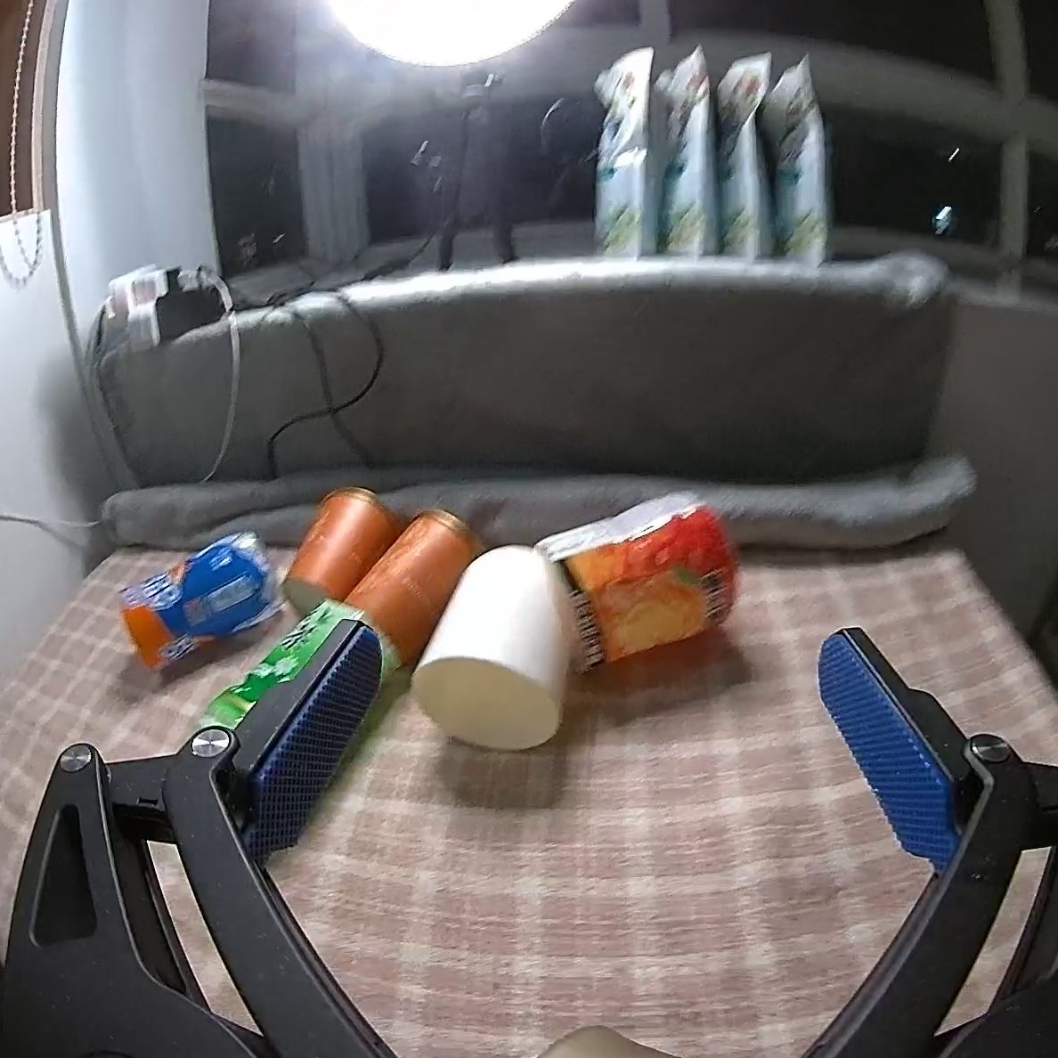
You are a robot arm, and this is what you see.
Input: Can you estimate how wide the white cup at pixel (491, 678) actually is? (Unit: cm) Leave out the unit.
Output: 6.7
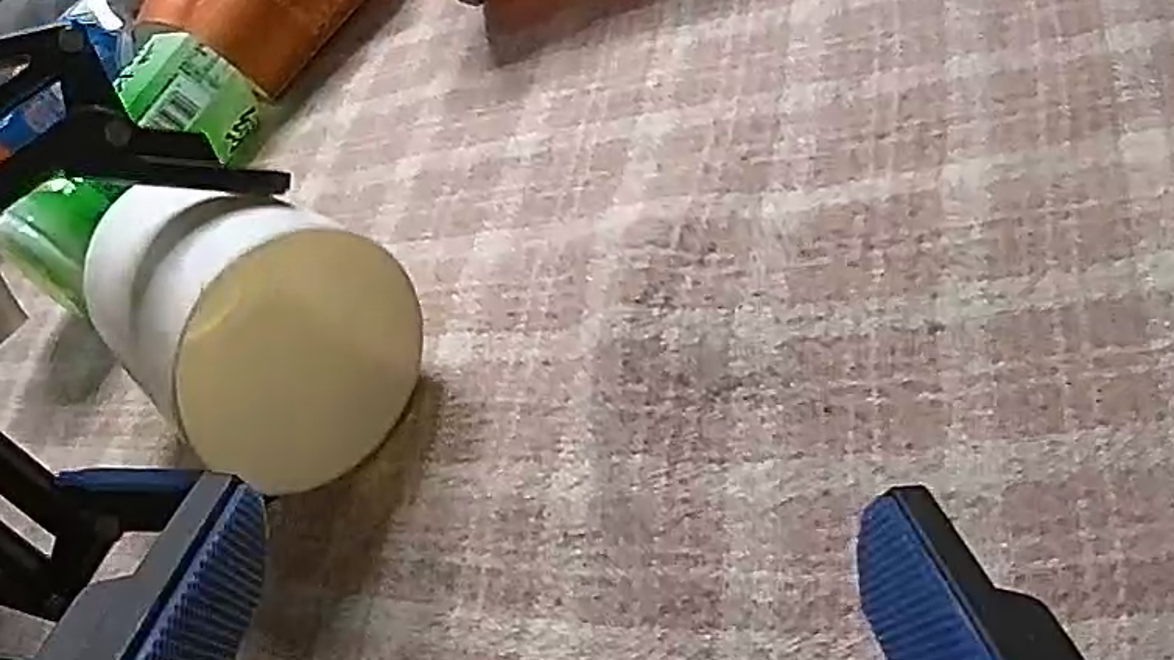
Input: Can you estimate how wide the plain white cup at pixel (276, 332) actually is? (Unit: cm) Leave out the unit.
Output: 6.4
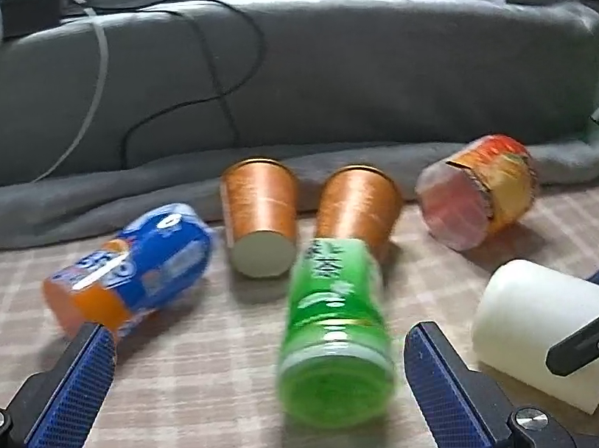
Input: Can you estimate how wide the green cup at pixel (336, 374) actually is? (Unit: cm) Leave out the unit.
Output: 5.6
